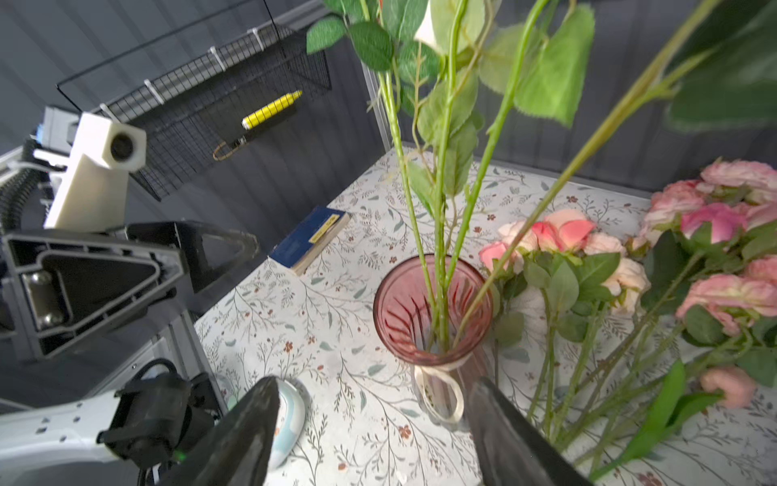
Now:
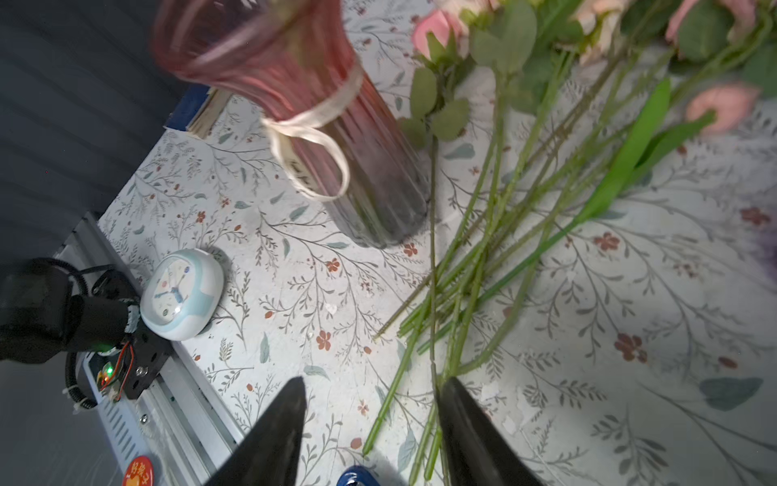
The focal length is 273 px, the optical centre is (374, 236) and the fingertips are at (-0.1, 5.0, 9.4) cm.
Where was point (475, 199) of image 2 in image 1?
[534, 405]
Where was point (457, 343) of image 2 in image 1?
out of view
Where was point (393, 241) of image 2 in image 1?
[464, 428]
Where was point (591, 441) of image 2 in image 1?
out of view
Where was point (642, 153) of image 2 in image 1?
[671, 415]
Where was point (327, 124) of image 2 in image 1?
[452, 369]
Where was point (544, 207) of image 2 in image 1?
[594, 431]
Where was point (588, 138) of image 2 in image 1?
[626, 379]
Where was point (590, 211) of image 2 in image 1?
[634, 451]
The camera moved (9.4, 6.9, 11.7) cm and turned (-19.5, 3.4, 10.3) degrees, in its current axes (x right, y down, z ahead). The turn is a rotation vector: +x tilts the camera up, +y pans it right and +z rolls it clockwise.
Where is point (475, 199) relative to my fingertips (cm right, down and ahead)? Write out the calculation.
In image 1: (534, 405)
Lens distortion: small, but non-square pixels can throw off triangulation
Depth by eye ≈ 26.1 cm
Right of the camera = (x - centre x) × depth / focal length = (475 - 374) × 26.1 / 273 = 9.7 cm
Down from the camera = (y - centre y) × depth / focal length = (199 - 236) × 26.1 / 273 = -3.5 cm
From the fingertips = (right, down, depth) - fingertips = (9.7, -3.5, 26.1) - (-0.1, 5.0, 9.4) = (9.8, -8.5, 16.7) cm
Between the fingers? no
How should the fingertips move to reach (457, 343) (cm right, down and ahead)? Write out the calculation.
In image 1: out of view, so can't triangulate
Depth by eye ≈ 21.8 cm
Right of the camera ≈ 6.7 cm
Down from the camera ≈ 8.0 cm
From the fingertips = (right, down, depth) - fingertips = (6.7, 8.0, 21.8) - (-0.1, 5.0, 9.4) = (6.8, 3.0, 12.4) cm
Between the fingers? no
